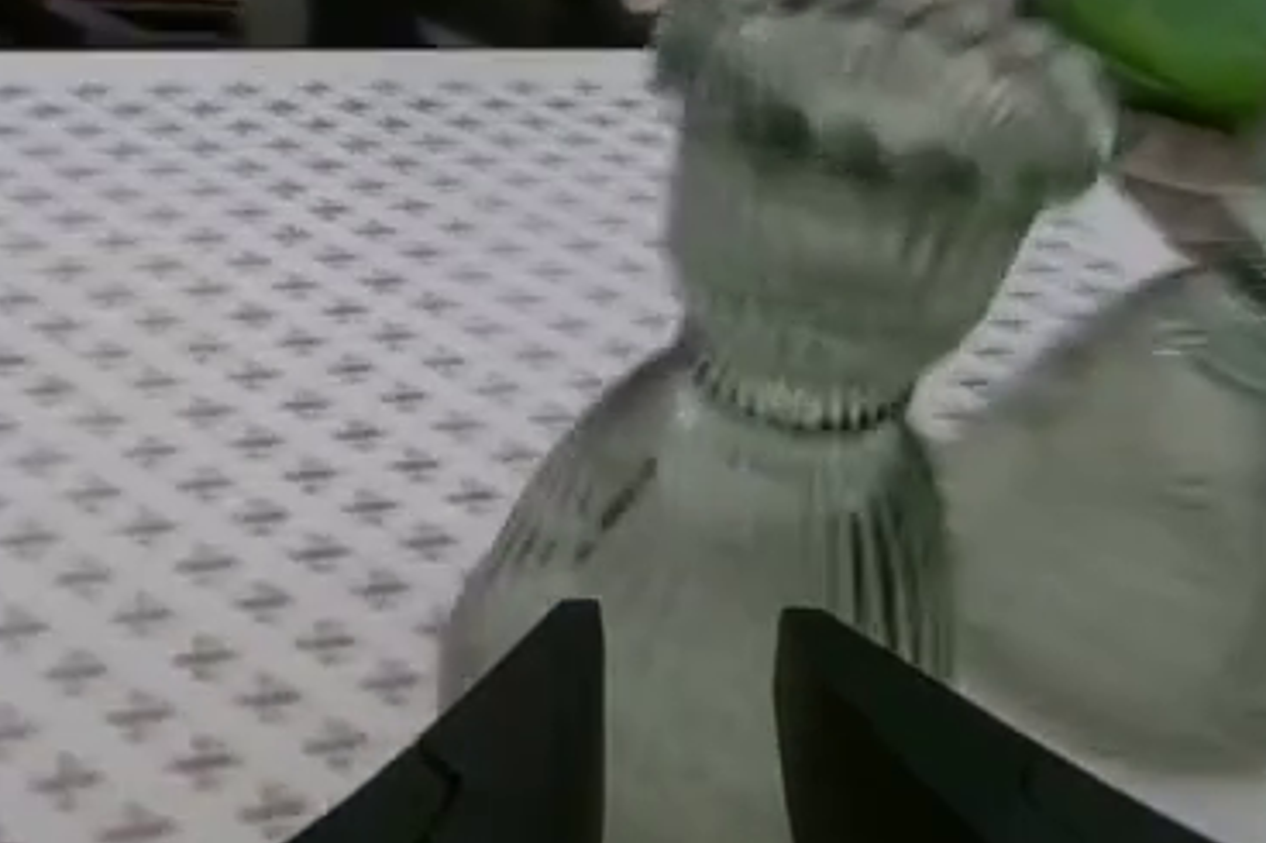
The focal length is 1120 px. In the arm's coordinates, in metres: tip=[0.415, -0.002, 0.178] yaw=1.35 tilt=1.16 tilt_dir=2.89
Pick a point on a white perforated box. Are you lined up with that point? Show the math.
White perforated box: at (56, 369)
Where the gripper would land if lowered straight down: (679, 750)
Error right in the picture ≈ -0.097 m
Error up in the picture ≈ 0.077 m
Picture right, in the arm's axes = (cos(yaw), sin(yaw)) = (cos(1.35), sin(1.35)) = (0.219, 0.976)
Picture up, in the arm's axes = (-sin(yaw), cos(yaw)) = (-0.976, 0.219)
Move = error right × picture right + error up × picture up = -0.097 × (0.219, 0.976) + 0.077 × (-0.976, 0.219) = (-0.096, -0.078) m
Target = tip + move = (0.415, -0.002) + (-0.096, -0.078) = (0.319, -0.080) m
Length of the move = √((-0.096)² + (-0.078)²) = 0.124 m
Lined up (within 0.02 m)? 0.124 ≥ 0.02, so no
